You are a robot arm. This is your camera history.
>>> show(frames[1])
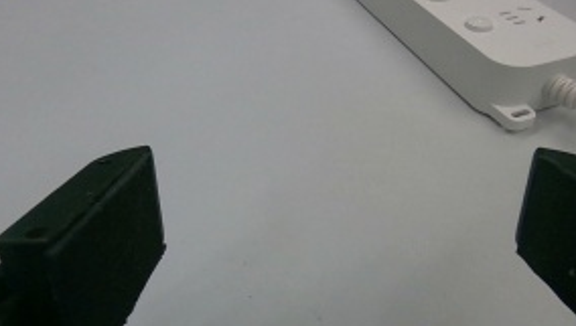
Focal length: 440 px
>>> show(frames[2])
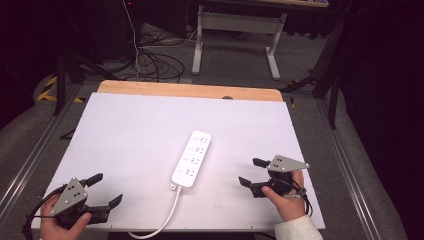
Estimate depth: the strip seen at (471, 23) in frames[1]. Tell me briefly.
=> Maybe 0.248m.
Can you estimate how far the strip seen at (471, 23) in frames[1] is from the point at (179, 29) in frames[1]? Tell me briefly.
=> About 0.207m.
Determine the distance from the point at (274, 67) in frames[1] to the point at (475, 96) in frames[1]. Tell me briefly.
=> Straight line: 0.126m.
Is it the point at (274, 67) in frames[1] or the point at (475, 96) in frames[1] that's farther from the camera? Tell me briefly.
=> It would be the point at (274, 67) in frames[1].
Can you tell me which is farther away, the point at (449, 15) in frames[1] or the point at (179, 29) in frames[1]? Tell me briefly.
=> The point at (179, 29) in frames[1] sits farther back.
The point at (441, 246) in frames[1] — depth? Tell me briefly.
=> The camera is 0.181m from the point at (441, 246) in frames[1].
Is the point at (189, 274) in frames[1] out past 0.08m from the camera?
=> Yes.
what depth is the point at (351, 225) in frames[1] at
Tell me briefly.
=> I'd estimate 0.193m.
